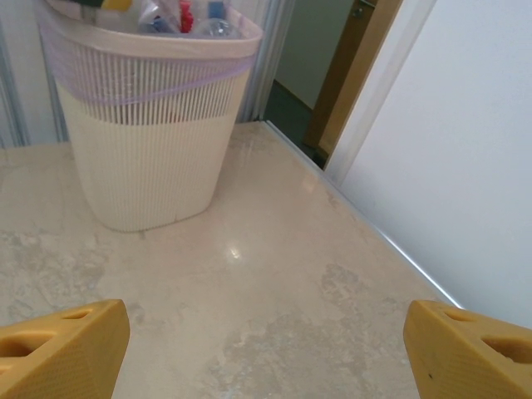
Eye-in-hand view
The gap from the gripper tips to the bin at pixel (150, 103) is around 12.9 in.
